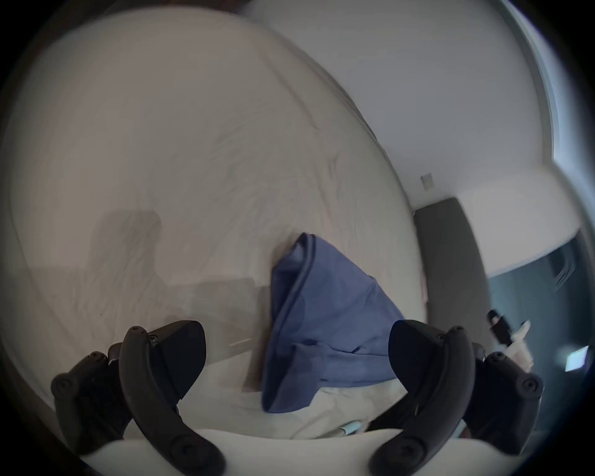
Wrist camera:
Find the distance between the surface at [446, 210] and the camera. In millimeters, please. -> Roughly 1236mm.
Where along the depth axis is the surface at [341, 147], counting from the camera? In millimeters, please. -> 339mm.
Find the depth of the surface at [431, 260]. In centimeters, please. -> The surface at [431, 260] sits about 114.1cm away.
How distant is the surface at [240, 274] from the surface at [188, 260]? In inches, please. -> 1.4in or so.
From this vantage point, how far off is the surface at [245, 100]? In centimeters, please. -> About 16.0cm from the camera.
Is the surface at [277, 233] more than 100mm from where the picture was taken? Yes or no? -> Yes
